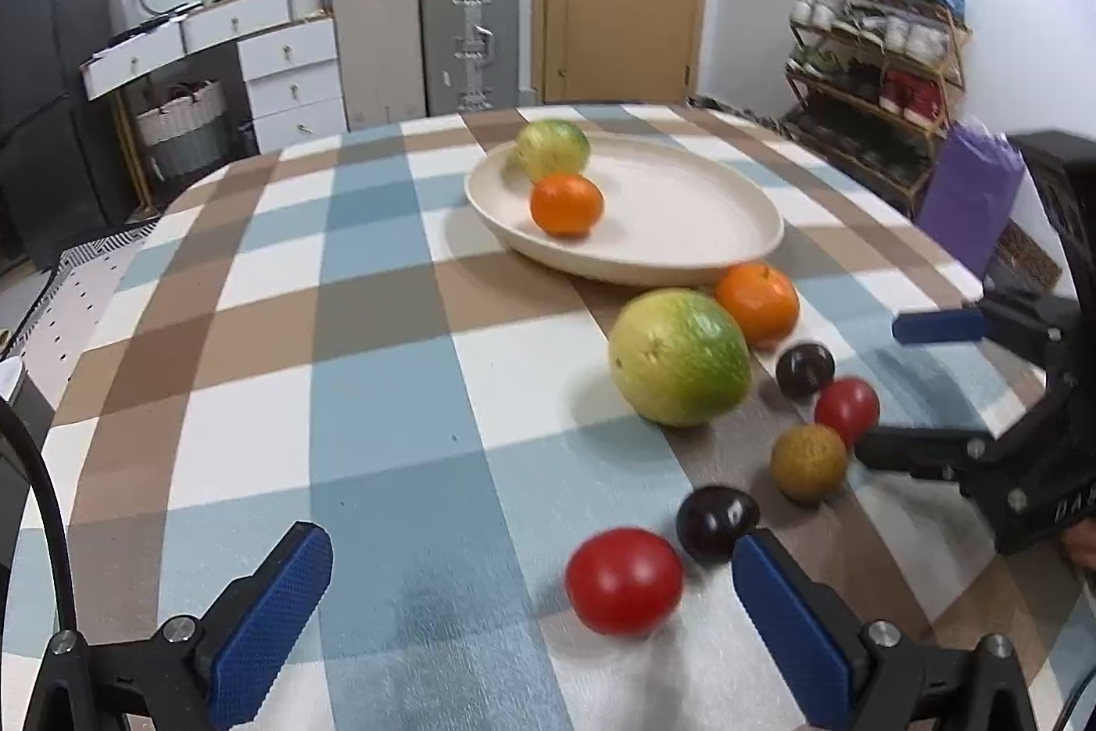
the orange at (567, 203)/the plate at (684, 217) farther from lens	The plate
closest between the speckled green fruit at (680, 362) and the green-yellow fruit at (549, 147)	The speckled green fruit
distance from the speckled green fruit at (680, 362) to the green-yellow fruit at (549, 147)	20.9 centimeters
